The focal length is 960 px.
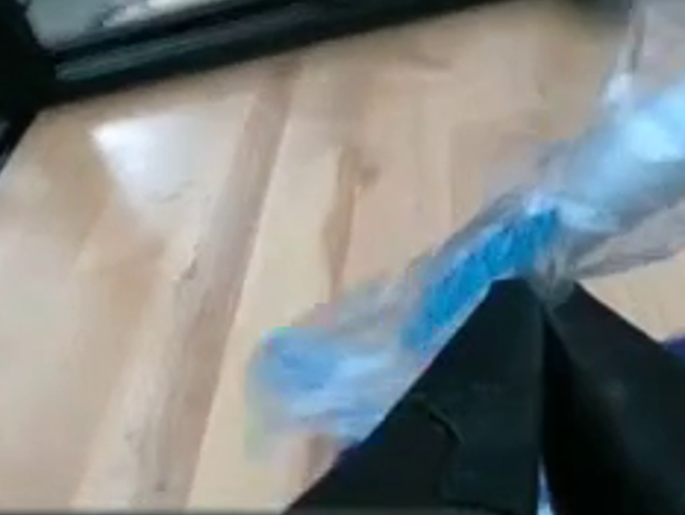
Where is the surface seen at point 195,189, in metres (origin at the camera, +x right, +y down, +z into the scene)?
(-0.074, -0.036, 0.500)

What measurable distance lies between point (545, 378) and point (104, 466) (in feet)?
1.00

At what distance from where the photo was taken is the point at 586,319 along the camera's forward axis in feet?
0.30

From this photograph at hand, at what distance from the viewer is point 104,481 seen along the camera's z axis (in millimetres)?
360

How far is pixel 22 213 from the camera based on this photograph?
539 millimetres

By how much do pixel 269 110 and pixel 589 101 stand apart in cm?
18.8

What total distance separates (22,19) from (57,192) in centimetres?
13.6

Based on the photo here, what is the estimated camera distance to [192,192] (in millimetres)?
497

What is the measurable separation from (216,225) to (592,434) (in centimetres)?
39.9

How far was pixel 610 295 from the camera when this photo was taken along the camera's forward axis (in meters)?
0.34

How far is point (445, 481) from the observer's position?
63 mm

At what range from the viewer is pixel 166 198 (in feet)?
1.65

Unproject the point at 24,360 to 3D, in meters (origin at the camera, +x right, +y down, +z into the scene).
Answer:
(-0.136, 0.043, 0.432)

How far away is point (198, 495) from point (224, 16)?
1.237ft

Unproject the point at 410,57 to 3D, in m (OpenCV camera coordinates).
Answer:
(0.040, -0.115, 0.537)

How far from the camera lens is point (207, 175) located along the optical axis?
1.670 feet

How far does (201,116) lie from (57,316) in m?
0.16

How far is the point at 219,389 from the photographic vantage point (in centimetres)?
37.7
